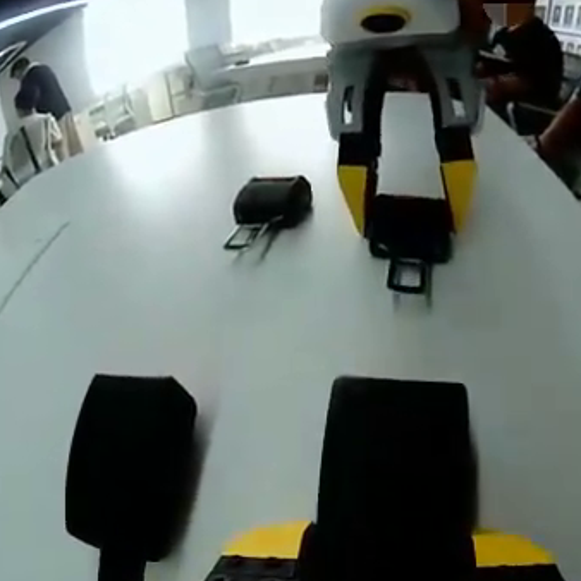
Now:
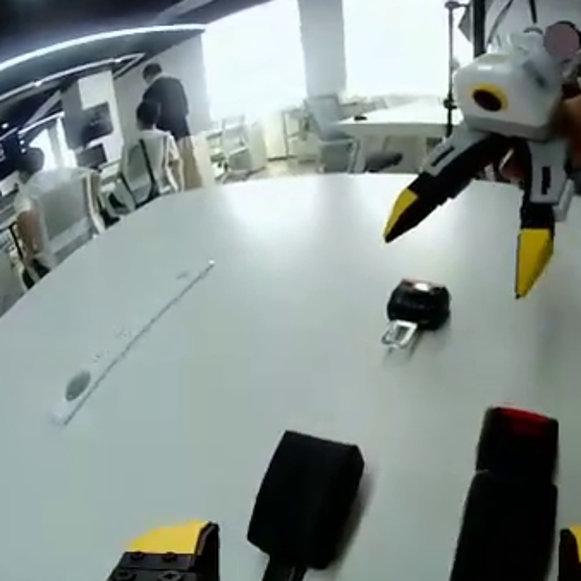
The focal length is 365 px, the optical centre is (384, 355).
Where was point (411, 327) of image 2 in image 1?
[262, 227]
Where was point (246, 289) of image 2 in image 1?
[95, 235]
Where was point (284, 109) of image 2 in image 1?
[167, 69]
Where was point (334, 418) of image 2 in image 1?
[168, 351]
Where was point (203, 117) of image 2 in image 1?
[85, 93]
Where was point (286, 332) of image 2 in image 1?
[126, 267]
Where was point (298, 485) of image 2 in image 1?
[107, 444]
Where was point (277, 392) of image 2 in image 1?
[111, 336]
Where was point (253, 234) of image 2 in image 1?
[111, 182]
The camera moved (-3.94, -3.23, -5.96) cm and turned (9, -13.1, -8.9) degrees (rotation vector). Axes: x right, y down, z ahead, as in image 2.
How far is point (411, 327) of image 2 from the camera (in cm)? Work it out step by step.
Same point in image 1: (262, 227)
Lens distortion: too large to triangulate
Depth by eye: about 31.2 cm
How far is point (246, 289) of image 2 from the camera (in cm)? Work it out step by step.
Same point in image 1: (95, 235)
Lens distortion: too large to triangulate
Depth by eye: about 38.8 cm
